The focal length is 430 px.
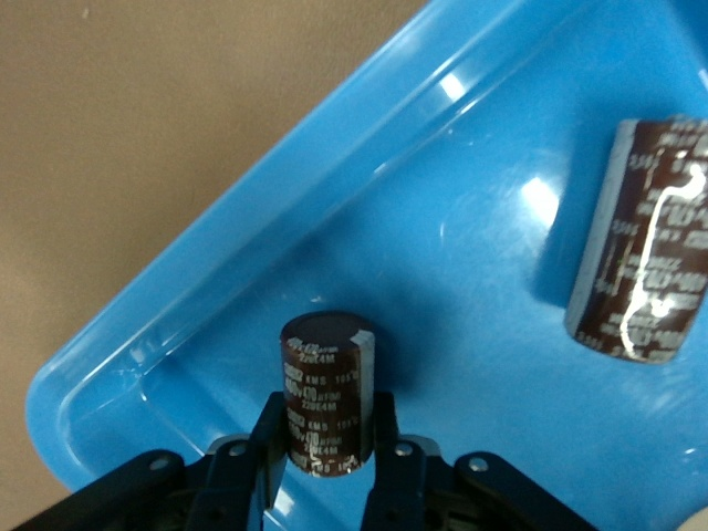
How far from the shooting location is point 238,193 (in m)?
0.11

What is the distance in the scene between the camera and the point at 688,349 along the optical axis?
14.1 centimetres

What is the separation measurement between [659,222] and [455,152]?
0.184 ft

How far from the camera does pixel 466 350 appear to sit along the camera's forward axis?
14.9 centimetres

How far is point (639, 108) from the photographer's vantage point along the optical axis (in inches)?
4.67

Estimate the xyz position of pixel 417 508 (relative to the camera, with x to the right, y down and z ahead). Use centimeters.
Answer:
(1.3, 5.0, 8.9)

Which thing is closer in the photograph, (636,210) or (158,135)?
(636,210)

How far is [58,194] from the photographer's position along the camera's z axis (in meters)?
0.15

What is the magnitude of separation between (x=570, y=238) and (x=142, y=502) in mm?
137

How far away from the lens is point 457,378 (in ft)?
0.50

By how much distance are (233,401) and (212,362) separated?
0.02m

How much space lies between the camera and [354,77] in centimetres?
9.8

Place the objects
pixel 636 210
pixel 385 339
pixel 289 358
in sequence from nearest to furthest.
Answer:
1. pixel 636 210
2. pixel 289 358
3. pixel 385 339

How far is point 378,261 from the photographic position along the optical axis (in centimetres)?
14.2

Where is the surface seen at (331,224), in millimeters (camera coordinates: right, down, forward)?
(-8, -15, 139)

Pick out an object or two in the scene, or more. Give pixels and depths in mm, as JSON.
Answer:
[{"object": "dark upright capacitor", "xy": [323, 392], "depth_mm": 127}]

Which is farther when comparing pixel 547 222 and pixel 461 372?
pixel 461 372

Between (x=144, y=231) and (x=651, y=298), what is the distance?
0.16 m
